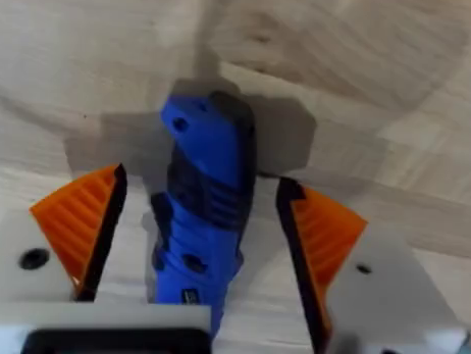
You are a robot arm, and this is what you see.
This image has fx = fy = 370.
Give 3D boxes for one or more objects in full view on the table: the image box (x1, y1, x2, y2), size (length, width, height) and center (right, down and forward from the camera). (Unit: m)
1. blue utility knife: [151, 92, 257, 336]; [0.123, 0.044, 0.053]; [-0.020, 0.013, 0.195] m

